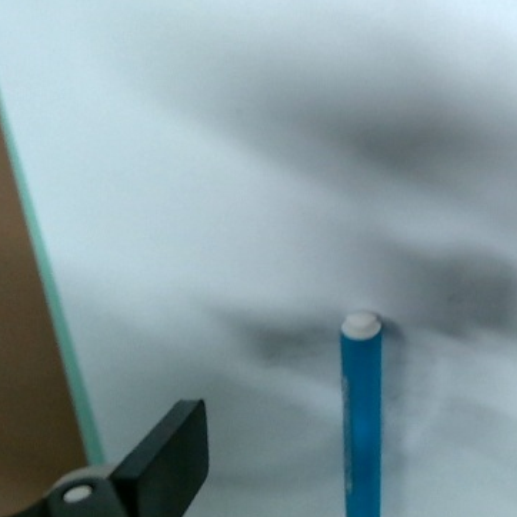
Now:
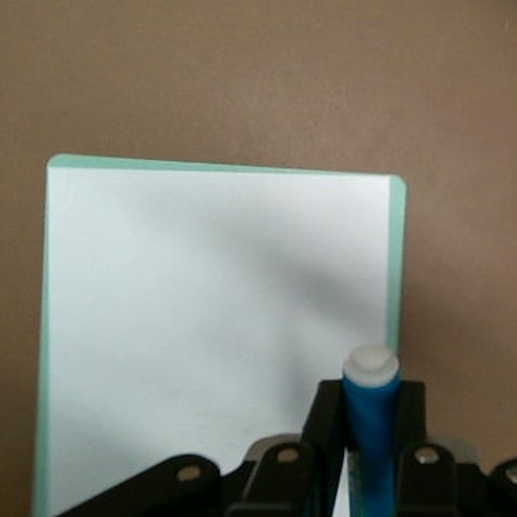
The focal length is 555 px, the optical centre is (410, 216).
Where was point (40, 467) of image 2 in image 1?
[84, 416]
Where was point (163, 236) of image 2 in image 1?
[178, 50]
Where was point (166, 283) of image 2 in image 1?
[199, 135]
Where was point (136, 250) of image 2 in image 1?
[139, 81]
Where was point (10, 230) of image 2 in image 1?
out of view
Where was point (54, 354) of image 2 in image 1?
[58, 262]
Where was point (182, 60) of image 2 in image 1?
out of view
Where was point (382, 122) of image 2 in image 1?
out of view
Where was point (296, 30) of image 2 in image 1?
out of view
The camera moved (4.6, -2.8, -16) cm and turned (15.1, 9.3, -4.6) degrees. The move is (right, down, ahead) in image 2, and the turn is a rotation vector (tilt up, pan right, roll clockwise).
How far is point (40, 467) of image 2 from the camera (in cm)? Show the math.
In image 1: (84, 416)
Lens distortion: small
Without the rotation = (84, 416) rotated by (-15.1, -9.3, 4.6) degrees = (-145, 606)
Shift in x = -145 − 40 = -185 px
Pixels from centre = -145 − 410 = -555 px
Depth = (focal length × move right − pixels from centre × move ahead) ÷ shift = (555 × 4.6 − (-555) × (-16)) ÷ (-185) = (2553 − 8880) ÷ (-185) = -6327 ÷ (-185) = 34.2 cm
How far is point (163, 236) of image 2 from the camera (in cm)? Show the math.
In image 1: (178, 50)
Lens distortion: small
Without the rotation = (178, 50) rotated by (-15.1, -9.3, 4.6) degrees = (87, 172)
Shift in x = 87 − 163 = -76 px
Pixels from centre = 87 − 410 = -323 px
Depth = (focal length × move right − pixels from centre × move ahead) ÷ shift = (555 × 4.6 − (-323) × (-16)) ÷ (-76) = (2553 − 5168) ÷ (-76) = -2615 ÷ (-76) = 34.4 cm
